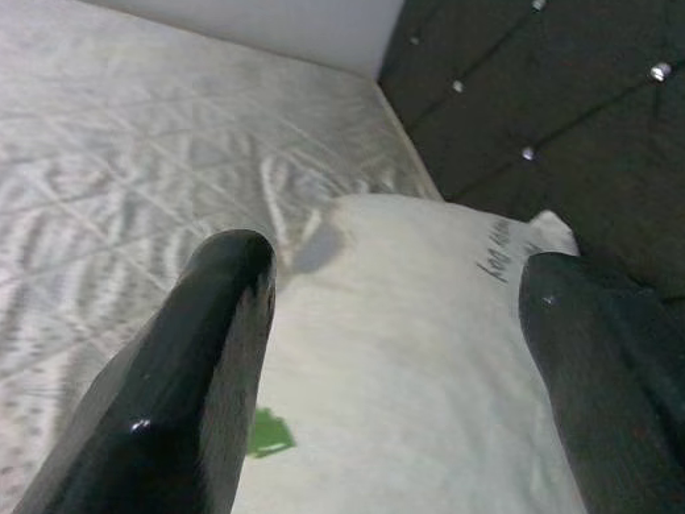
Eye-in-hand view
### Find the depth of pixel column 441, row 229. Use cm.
55.2 centimetres

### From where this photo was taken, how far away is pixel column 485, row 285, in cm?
47.4 centimetres

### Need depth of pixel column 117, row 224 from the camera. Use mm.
637 millimetres

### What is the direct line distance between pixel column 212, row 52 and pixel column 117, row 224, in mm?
641 millimetres

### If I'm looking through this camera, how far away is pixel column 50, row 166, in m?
0.678 metres

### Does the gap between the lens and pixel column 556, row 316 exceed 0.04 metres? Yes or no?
yes

